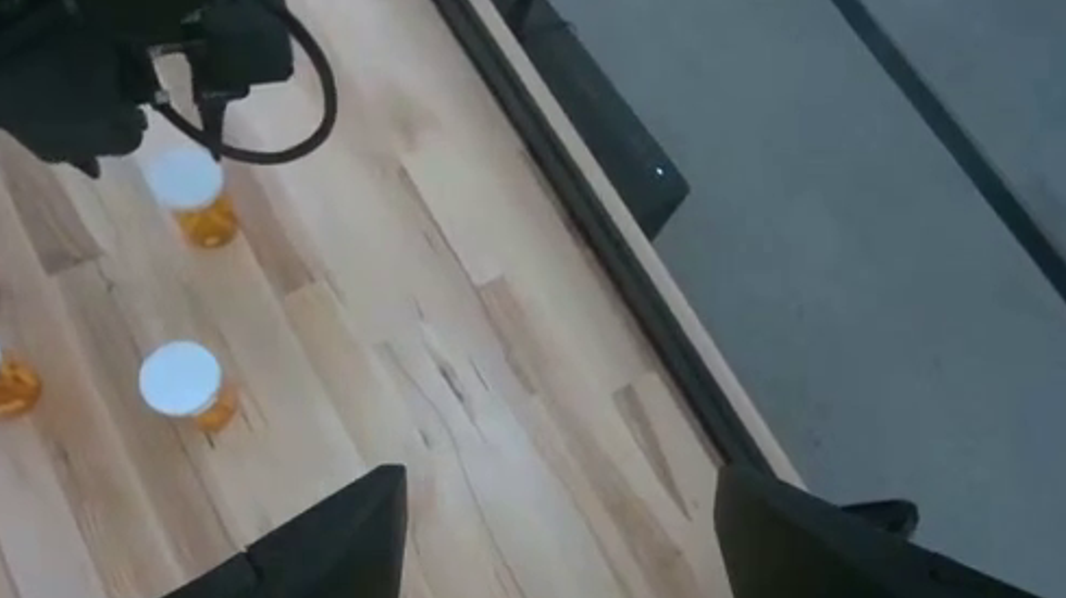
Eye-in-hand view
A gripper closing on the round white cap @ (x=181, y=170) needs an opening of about 0.047m.
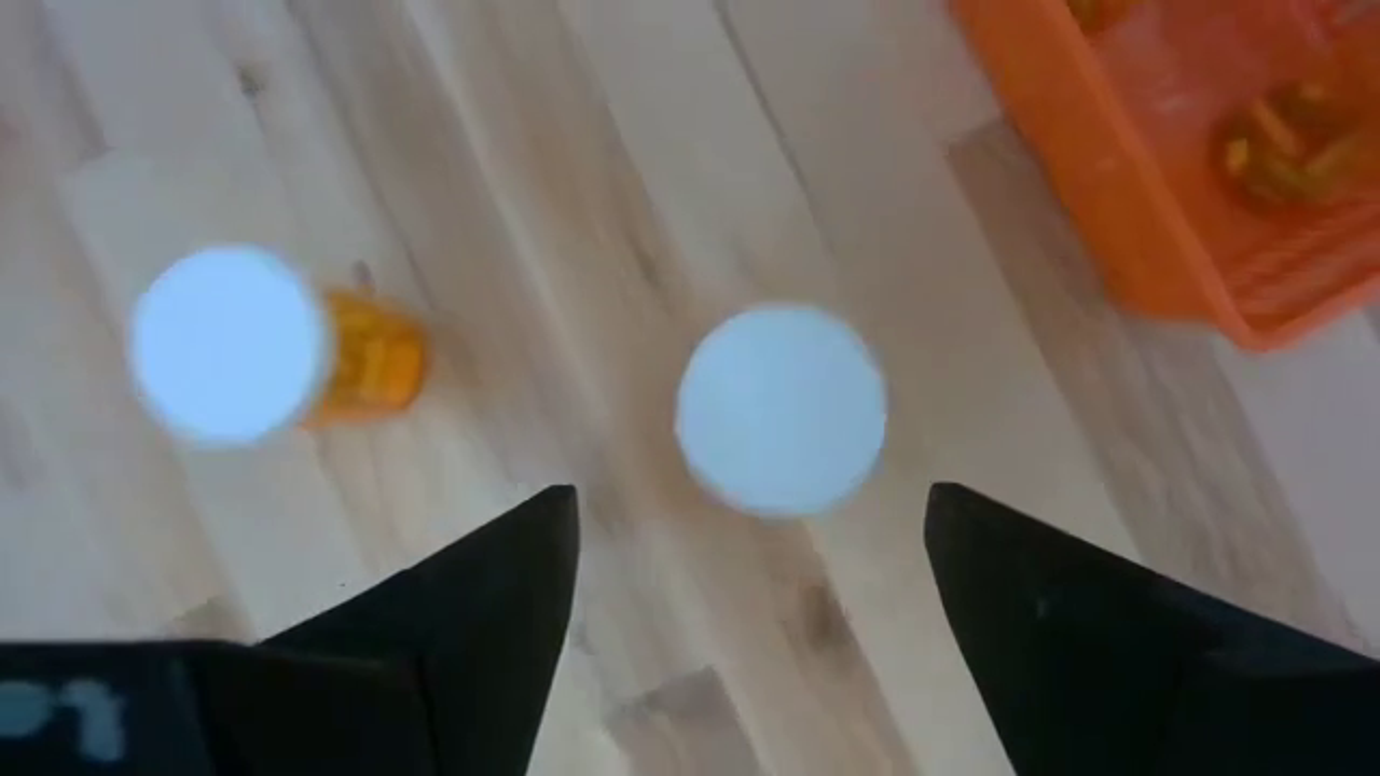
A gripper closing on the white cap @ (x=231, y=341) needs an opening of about 0.047m.
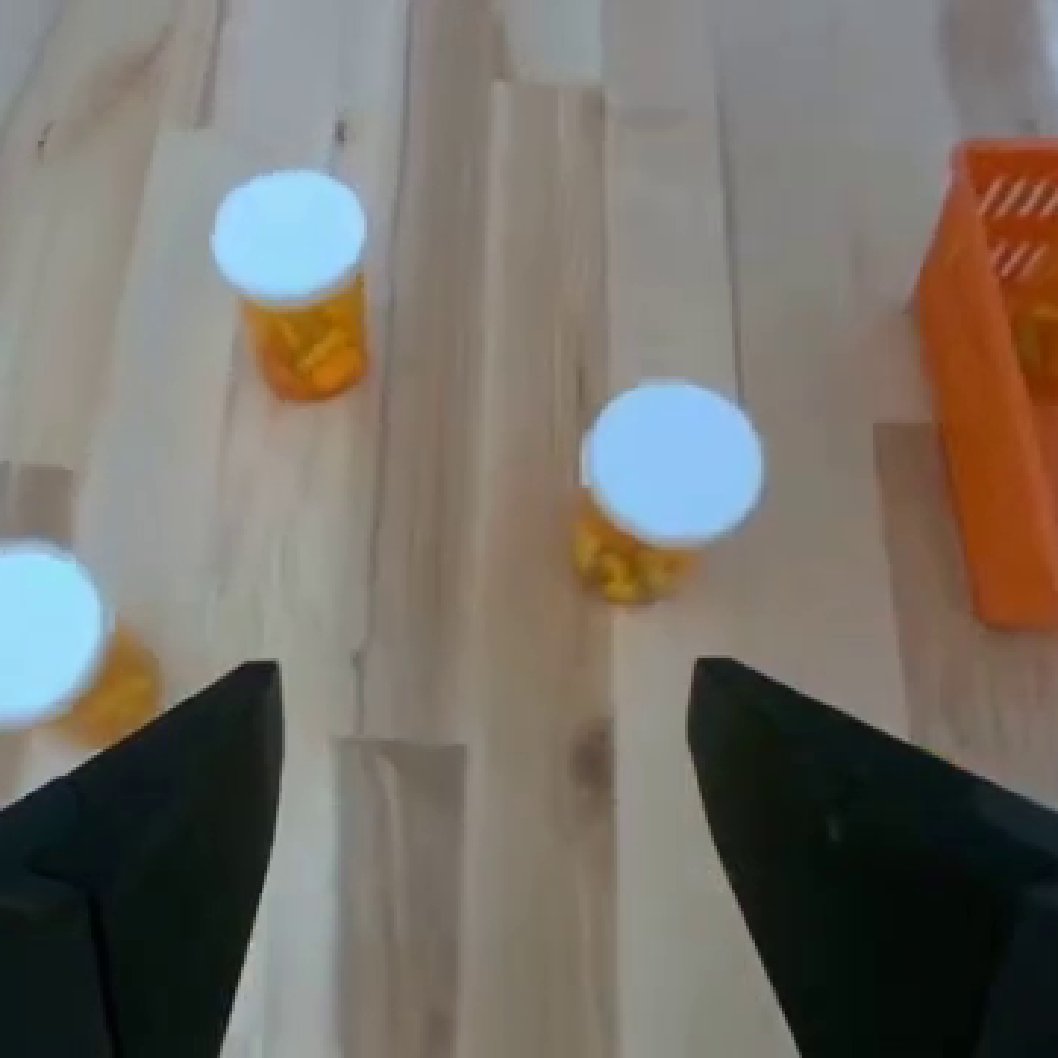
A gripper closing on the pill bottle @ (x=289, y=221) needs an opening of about 0.037m.
